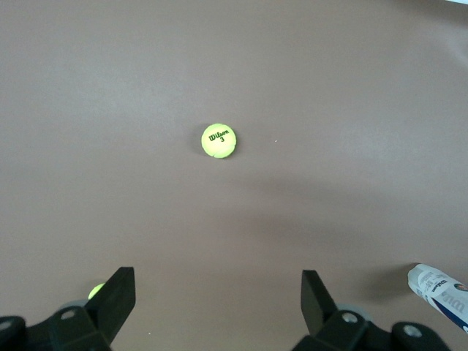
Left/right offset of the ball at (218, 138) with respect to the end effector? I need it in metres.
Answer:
Left by 0.025 metres
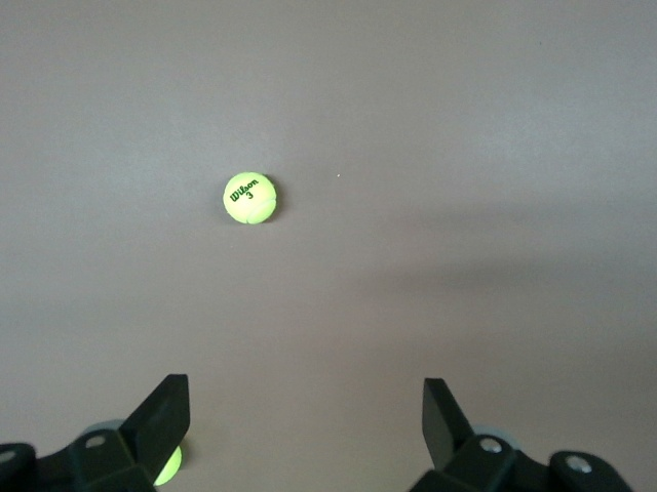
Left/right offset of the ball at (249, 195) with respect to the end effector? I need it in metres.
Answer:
Left by 0.093 metres
